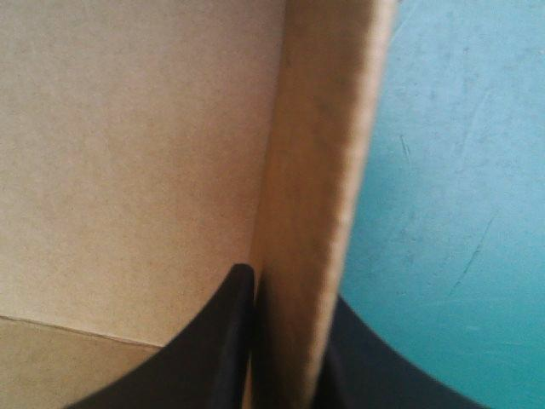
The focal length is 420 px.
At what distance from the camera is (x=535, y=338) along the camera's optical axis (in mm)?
186

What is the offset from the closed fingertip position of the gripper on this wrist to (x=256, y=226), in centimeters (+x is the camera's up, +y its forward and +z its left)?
(1.5, 5.1, 0.7)

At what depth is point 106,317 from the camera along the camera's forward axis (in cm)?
19.8

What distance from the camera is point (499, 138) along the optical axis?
0.546ft

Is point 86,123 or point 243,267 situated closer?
point 243,267

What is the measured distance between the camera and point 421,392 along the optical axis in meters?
0.064

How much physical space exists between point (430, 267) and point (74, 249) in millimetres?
158

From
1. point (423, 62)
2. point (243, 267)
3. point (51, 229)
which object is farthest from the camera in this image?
point (51, 229)

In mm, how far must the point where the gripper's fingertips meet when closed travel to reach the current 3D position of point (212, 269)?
73

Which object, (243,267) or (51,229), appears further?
(51,229)

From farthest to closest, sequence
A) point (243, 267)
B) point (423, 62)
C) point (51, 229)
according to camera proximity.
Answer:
point (51, 229), point (423, 62), point (243, 267)

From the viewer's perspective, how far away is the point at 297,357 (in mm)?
85

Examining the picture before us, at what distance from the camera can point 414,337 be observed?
19.1 cm

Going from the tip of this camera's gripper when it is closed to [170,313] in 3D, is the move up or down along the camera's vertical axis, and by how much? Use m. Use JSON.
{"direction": "down", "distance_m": 0.028}

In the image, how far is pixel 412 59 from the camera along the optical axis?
16.2 centimetres

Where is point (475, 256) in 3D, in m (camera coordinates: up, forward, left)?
(-0.030, 0.179, -0.086)

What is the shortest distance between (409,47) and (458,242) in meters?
0.083

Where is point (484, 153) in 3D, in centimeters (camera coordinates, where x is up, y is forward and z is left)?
(1.2, 16.8, -8.5)

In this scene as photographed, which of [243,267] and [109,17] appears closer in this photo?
[243,267]

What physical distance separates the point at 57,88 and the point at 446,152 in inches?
6.31

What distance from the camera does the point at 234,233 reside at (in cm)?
18.4

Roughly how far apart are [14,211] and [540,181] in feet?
0.731

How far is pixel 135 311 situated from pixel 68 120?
91 millimetres

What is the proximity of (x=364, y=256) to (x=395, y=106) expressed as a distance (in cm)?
6.5

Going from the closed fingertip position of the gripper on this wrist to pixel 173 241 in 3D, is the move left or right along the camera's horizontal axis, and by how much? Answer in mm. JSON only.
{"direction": "left", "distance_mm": 45}

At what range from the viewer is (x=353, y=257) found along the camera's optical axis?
184 mm

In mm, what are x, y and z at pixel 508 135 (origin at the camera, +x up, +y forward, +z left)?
(19, 166, -93)
